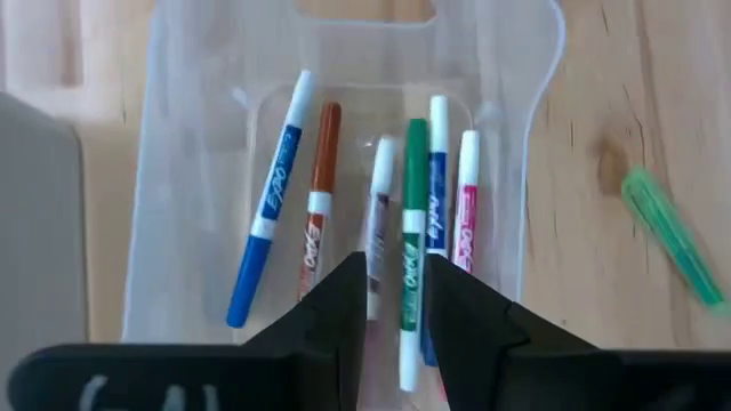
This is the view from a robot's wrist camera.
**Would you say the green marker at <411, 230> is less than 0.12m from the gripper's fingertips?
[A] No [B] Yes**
B

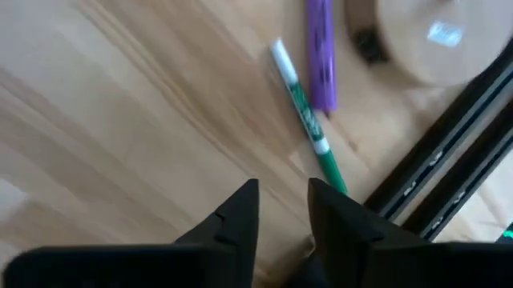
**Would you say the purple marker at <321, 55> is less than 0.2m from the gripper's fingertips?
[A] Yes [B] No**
A

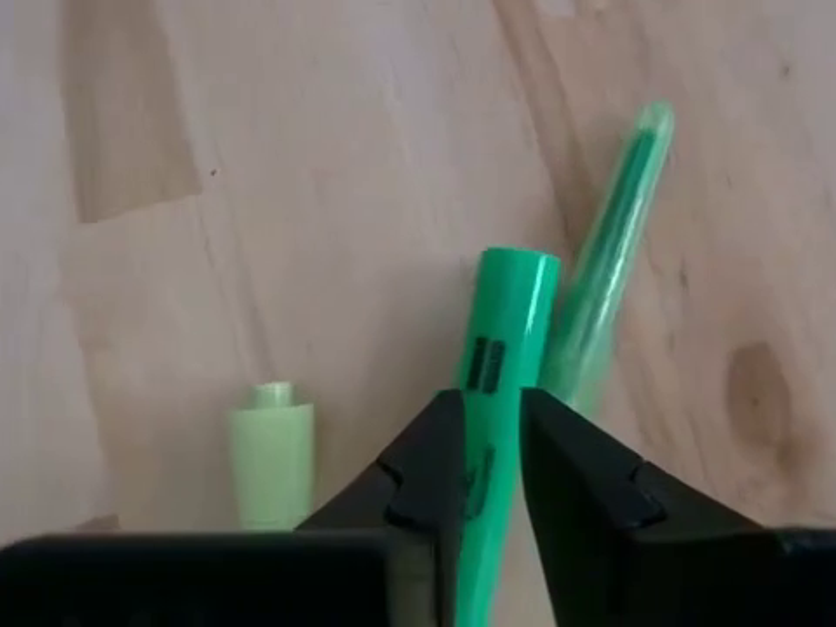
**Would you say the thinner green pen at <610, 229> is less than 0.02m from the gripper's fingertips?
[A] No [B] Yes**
A

